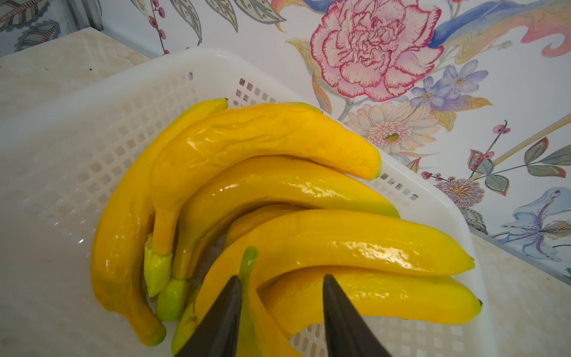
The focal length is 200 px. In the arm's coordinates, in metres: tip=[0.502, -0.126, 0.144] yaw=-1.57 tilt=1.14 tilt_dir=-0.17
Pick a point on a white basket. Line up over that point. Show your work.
White basket: at (70, 146)
Going straight down, the gripper lands at: (234, 310)
Error right in the picture ≈ -0.136 m
Error up in the picture ≈ 0.077 m
Picture right, in the arm's axes = (cos(yaw), sin(yaw)) = (cos(-1.57), sin(-1.57)) = (0.001, -1.000)
Picture up, in the arm's axes = (-sin(yaw), cos(yaw)) = (1.000, 0.001)
Move = error right × picture right + error up × picture up = -0.136 × (0.001, -1.000) + 0.077 × (1.000, 0.001) = (0.077, 0.136) m
New position = tip + move = (0.502, -0.126) + (0.077, 0.136) = (0.579, 0.010) m
Length of the move = √(0.077² + 0.136²) = 0.156 m
Lined up to begin with (within 0.02 m)? 0.156 ≥ 0.02, so no
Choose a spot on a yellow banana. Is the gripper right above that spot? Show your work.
Yellow banana: at (433, 299)
Going straight down, the gripper lands at: (234, 310)
Error right in the picture ≈ 0.117 m
Error up in the picture ≈ 0.001 m
Picture right, in the arm's axes = (cos(yaw), sin(yaw)) = (cos(-1.57), sin(-1.57)) = (0.001, -1.000)
Picture up, in the arm's axes = (-sin(yaw), cos(yaw)) = (1.000, 0.001)
Move = error right × picture right + error up × picture up = 0.117 × (0.001, -1.000) + 0.001 × (1.000, 0.001) = (0.001, -0.117) m
New position = tip + move = (0.502, -0.126) + (0.001, -0.117) = (0.503, -0.243) m
Length of the move = √(0.001² + (-0.117)²) = 0.117 m
Lined up (within 0.02 m)? 0.117 ≥ 0.02, so no
